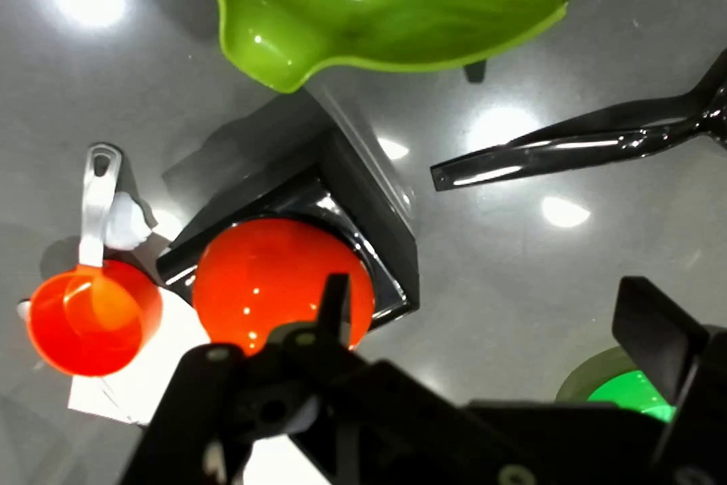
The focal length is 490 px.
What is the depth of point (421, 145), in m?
0.294
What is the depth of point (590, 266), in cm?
32.9
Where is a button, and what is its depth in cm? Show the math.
Position in the image: (266, 269)
Endpoints: (192, 292), (370, 277)
Size in the image = √((370 − 192)² + (292 − 277)²) = 179 px
True size ≈ 8.4 cm
Depth = focal length × true size / size in the image = 490 × 8.4 / 179 = 23.0 cm
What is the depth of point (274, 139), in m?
0.296
